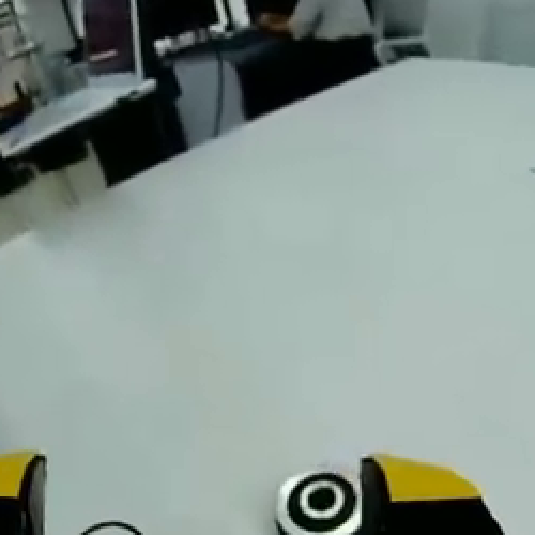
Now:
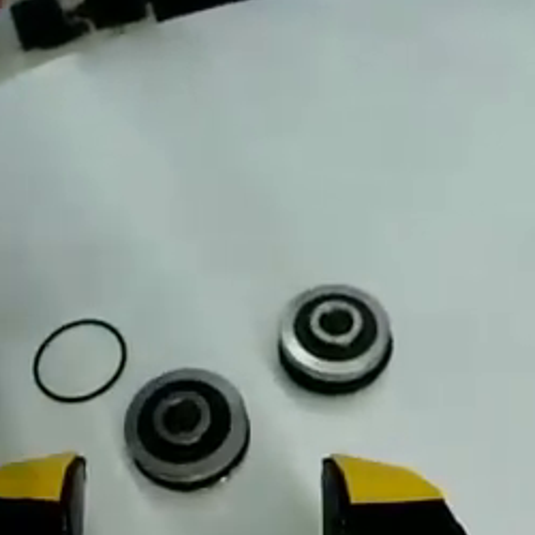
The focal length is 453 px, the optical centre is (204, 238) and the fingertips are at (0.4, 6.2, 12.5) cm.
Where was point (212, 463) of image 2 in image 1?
out of view
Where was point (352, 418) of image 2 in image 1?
out of view
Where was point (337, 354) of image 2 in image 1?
[326, 525]
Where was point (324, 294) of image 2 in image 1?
[310, 475]
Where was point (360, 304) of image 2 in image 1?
[341, 480]
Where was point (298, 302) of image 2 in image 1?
[289, 486]
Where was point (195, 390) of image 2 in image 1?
out of view
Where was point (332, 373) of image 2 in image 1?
out of view
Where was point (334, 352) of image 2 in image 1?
[324, 524]
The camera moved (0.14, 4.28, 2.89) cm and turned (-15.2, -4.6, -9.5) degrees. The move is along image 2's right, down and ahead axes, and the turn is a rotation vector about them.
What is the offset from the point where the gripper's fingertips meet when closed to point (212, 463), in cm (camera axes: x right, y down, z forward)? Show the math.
Same point in image 1: out of view, so can't triangulate
Depth by eye ≈ 12.9 cm
Right of the camera ≈ 0.3 cm
Down from the camera ≈ 7.0 cm
Offset = (right, down, depth) - fingertips = (0.3, 7.0, 12.9) - (0.4, 6.2, 12.5) = (-0.1, 0.8, 0.4) cm
Between the fingers? yes
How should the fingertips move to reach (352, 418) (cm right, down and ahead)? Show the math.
Same point in image 1: out of view, so can't triangulate
Depth by eye ≈ 14.9 cm
Right of the camera ≈ 5.4 cm
Down from the camera ≈ 6.5 cm
Offset = (right, down, depth) - fingertips = (5.4, 6.5, 14.9) - (0.4, 6.2, 12.5) = (5.0, 0.3, 2.4) cm
Between the fingers? no
